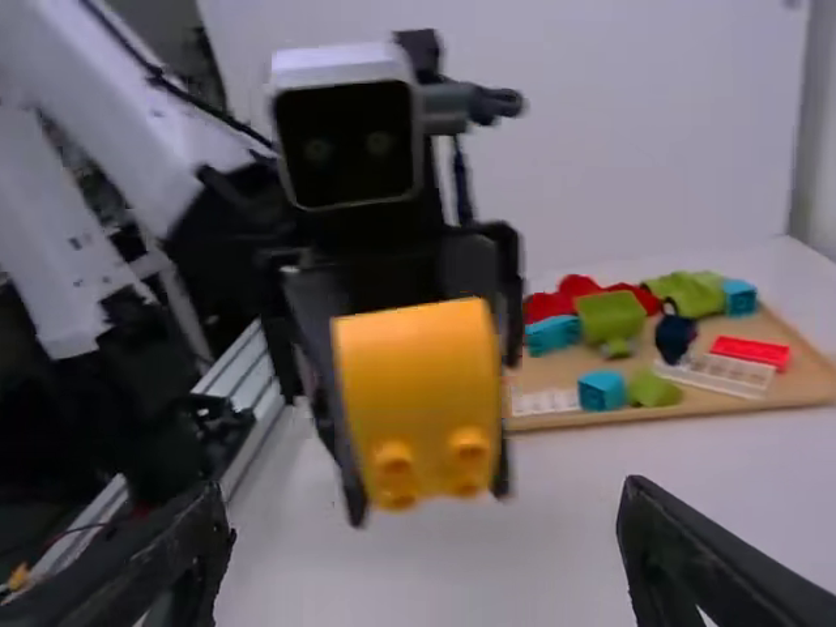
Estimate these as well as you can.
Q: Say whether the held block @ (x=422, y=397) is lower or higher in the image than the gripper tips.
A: higher
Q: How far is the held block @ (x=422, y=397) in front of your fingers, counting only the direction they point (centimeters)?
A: 1.5
